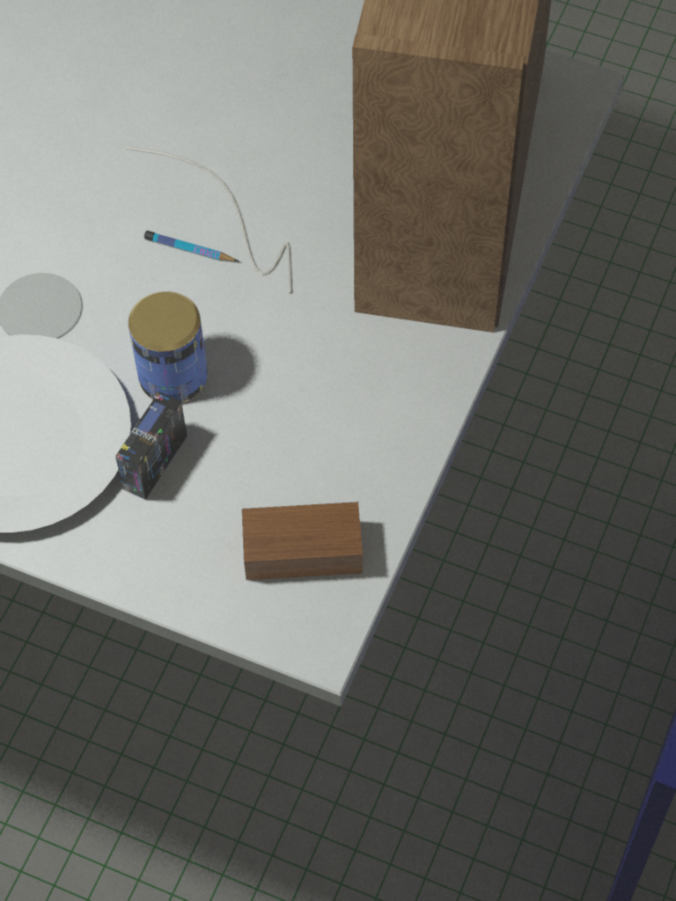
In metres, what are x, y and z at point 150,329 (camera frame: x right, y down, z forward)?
(-0.191, -0.123, 1.897)

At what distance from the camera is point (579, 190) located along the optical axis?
125.91 inches

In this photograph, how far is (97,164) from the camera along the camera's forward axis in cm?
214.6

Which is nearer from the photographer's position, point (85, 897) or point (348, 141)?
point (348, 141)

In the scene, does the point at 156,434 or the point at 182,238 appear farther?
the point at 182,238

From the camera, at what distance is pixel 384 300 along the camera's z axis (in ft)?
6.588

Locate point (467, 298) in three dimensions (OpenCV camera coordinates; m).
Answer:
(0.137, -0.161, 1.977)

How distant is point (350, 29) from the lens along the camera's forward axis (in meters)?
2.246

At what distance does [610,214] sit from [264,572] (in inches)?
59.38

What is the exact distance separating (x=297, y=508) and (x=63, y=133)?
591mm

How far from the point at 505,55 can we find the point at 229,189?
53.4cm

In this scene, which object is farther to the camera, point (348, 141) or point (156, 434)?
point (348, 141)

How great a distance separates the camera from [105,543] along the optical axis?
189.8 centimetres

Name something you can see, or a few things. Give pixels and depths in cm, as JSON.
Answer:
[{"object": "can", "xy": [168, 345], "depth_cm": 188.7}]

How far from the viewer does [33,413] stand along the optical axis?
77.65 inches

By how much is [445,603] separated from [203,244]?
909mm

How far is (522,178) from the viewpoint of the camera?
2.068 metres

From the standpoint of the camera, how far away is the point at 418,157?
1793 mm
